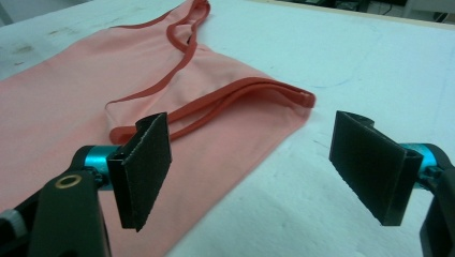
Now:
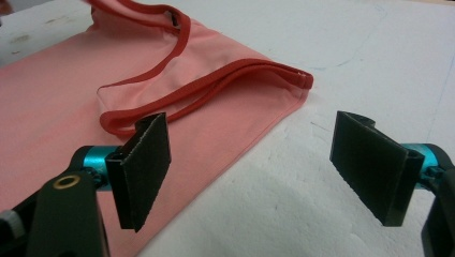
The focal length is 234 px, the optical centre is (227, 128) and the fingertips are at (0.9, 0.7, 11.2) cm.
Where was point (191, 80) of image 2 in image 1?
[197, 97]
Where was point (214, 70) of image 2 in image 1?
[219, 87]
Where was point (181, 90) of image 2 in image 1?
[188, 106]
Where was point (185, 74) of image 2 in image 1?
[190, 90]
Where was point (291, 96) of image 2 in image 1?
[294, 115]
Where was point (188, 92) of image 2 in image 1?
[194, 108]
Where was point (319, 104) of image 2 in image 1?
[321, 122]
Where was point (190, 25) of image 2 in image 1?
[196, 42]
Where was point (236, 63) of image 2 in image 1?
[241, 81]
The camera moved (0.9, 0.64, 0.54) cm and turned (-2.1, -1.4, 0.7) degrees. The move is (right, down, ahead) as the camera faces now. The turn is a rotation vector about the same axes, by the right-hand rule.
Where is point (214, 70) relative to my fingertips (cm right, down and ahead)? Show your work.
Same point in image 1: (219, 87)
Lens distortion: small, but the point shifts too little to triangulate reliably
Depth ≈ 19.3 cm
Right of the camera = (x - centre x) · depth / focal length = (214 - 227) · 19.3 / 234 = -1.1 cm
Down from the camera = (y - centre y) · depth / focal length = (70 - 128) · 19.3 / 234 = -4.8 cm
Offset = (right, down, depth) - fingertips = (-1.1, -4.8, 19.3) - (0.9, 0.7, 11.2) = (-2.0, -5.5, 8.1) cm
If I closed now, would that point be between the fingertips? no
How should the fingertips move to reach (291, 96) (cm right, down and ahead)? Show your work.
Same point in image 1: (294, 115)
Lens distortion: small
Corrected for the turn = (294, 115) rotated by (2.1, 1.4, -0.7) degrees = (300, 105)
Disparity in x = 300 - 291 = 9 px, too small to triangulate
Depth ≈ 18.5 cm
Right of the camera = (x - centre x) · depth / focal length = (291 - 227) · 18.5 / 234 = 5.1 cm
Down from the camera = (y - centre y) · depth / focal length = (96 - 128) · 18.5 / 234 = -2.5 cm
Offset = (right, down, depth) - fingertips = (5.1, -2.5, 18.5) - (0.9, 0.7, 11.2) = (4.2, -3.2, 7.3) cm
If I closed now, would that point be between the fingertips? no
